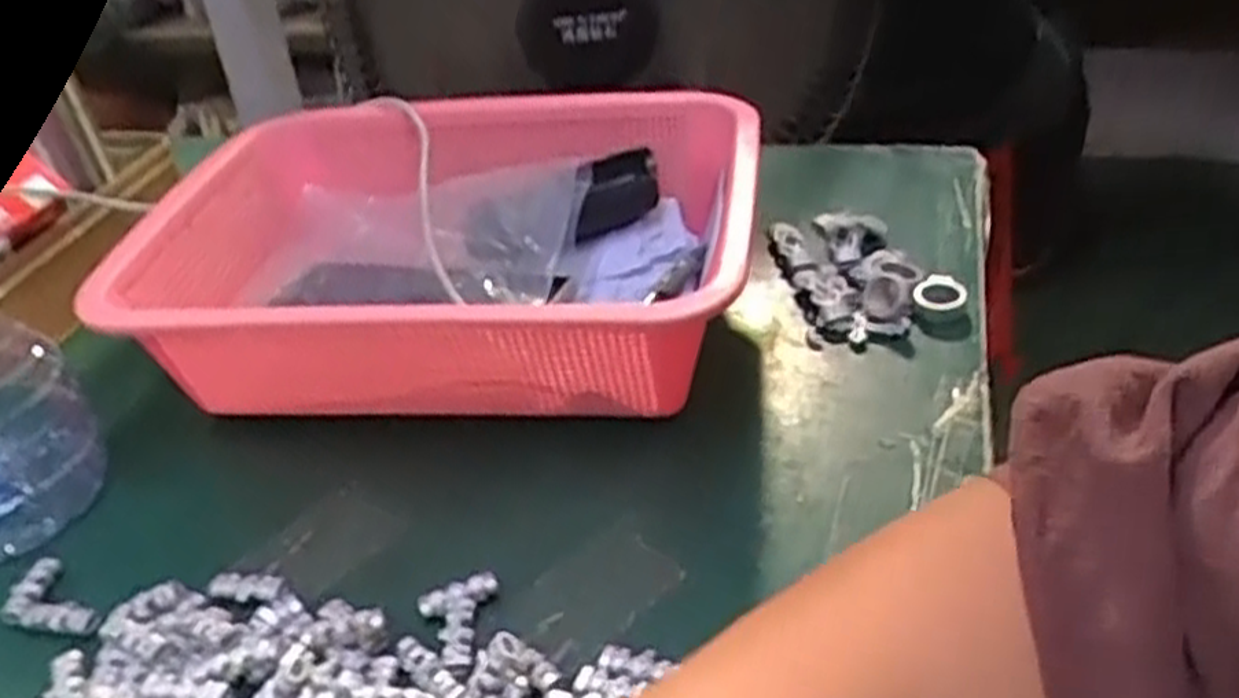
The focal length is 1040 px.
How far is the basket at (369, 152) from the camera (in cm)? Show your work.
Edges: (84, 281), (748, 281)
True size ≈ 34.0 cm
Size in pixels = 748 − 84 = 664 px
Depth = focal length × true size ÷ size in pixels = 1040 × 34.0 ÷ 664 = 53.3 cm
